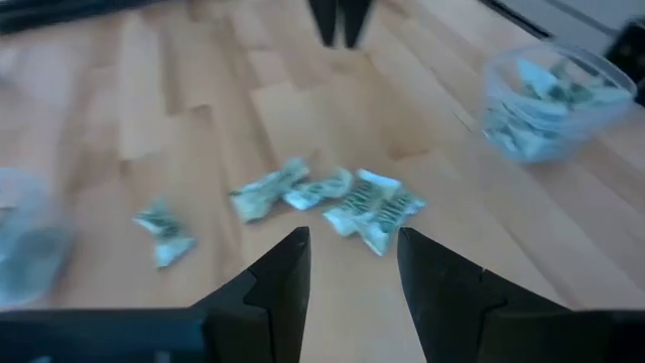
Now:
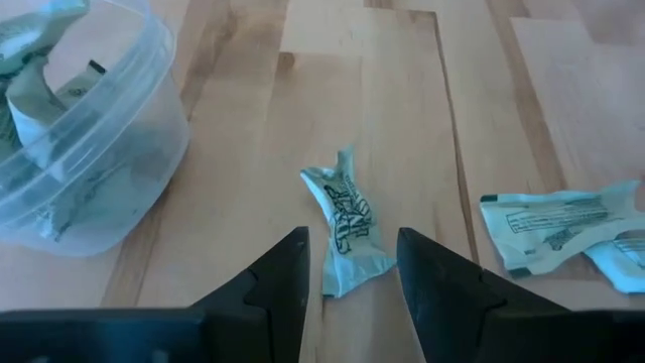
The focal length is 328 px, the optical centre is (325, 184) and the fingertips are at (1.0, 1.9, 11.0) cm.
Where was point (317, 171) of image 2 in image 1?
[144, 214]
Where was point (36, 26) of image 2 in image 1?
out of view
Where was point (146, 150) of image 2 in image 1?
[45, 241]
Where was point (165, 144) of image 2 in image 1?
[56, 234]
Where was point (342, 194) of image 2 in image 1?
[160, 219]
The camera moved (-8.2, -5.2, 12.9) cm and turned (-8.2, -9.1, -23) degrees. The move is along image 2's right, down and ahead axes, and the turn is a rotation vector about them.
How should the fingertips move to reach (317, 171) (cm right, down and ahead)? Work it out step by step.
Match in image 1: (144, 214)
Lens distortion: small
With the camera's turn undone = (144, 214) rotated by (8.2, 9.1, 23) degrees = (216, 109)
Disparity in x = 216 - 317 = -101 px
Pixels from centre = 216 - 325 = -109 px
Depth = (focal length * move right - pixels from centre * move ahead) / disparity = (328 * (-8.2) - (-109) * 12.9) / (-101) = (-2689.6 - (-1406.1)) / (-101) = -1283.5 / (-101) = 12.7 cm
Right of the camera = (x - centre x) * depth / focal length = (317 - 325) * 12.7 / 328 = -0.3 cm
Down from the camera = (y - centre y) * depth / focal length = (171 - 184) * 12.7 / 328 = -0.5 cm
Offset = (right, down, depth) - fingertips = (-0.3, -0.5, 12.7) - (1.0, 1.9, 11.0) = (-1.3, -2.4, 1.7) cm
Between the fingers? no
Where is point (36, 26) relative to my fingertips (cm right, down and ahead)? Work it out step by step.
Match in image 1: out of view, so can't triangulate
Estimated depth: about 9.1 cm
Right of the camera: about -8.2 cm
Down from the camera: about -4.5 cm
Offset = (right, down, depth) - fingertips = (-8.2, -4.5, 9.1) - (1.0, 1.9, 11.0) = (-9.2, -6.4, -1.9) cm
Between the fingers? no
